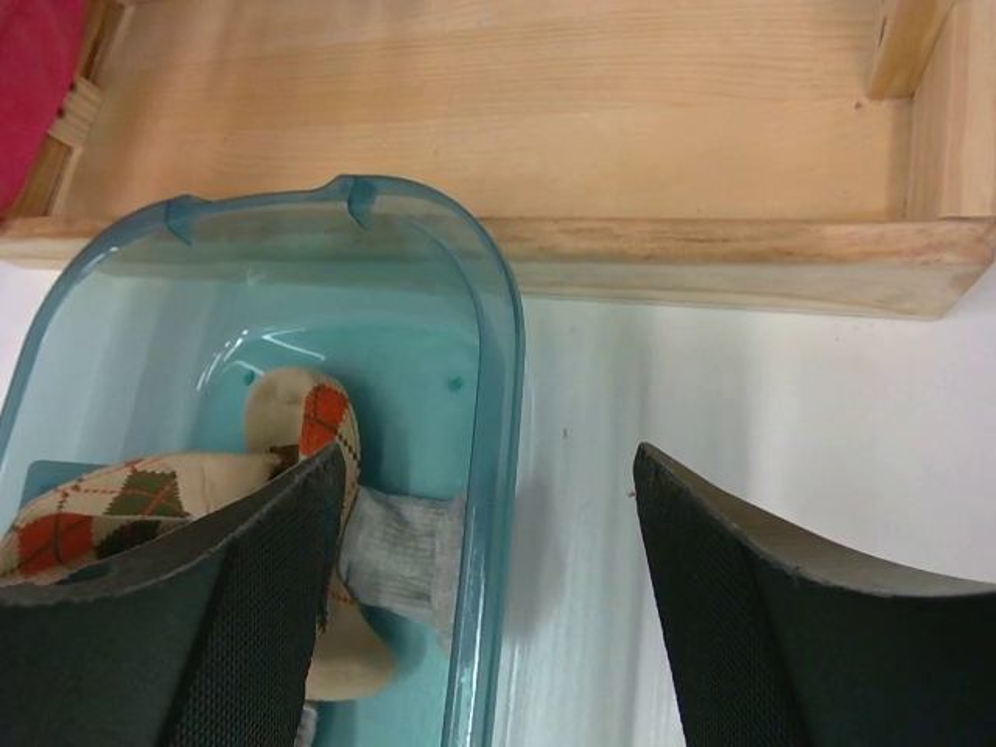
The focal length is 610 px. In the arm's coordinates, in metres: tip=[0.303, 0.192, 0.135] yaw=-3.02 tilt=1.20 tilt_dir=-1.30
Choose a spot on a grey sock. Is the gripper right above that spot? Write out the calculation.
Grey sock: at (402, 543)
Where the gripper would land: (592, 506)
Error right in the image ≈ -0.081 m
Error up in the image ≈ -0.015 m
Image right, in the arm's axes = (cos(yaw), sin(yaw)) = (cos(-3.02), sin(-3.02)) = (-0.993, -0.121)
Image up, in the arm's axes = (-sin(yaw), cos(yaw)) = (0.121, -0.993)
Move = error right × image right + error up × image up = -0.081 × (-0.993, -0.121) + (-0.015) × (0.121, -0.993) = (0.079, 0.025) m
New position = tip + move = (0.303, 0.192) + (0.079, 0.025) = (0.382, 0.217) m
Distance to move = √(0.079² + 0.025²) = 0.083 m
Lined up (within 0.02 m)? 0.083 ≥ 0.02, so no
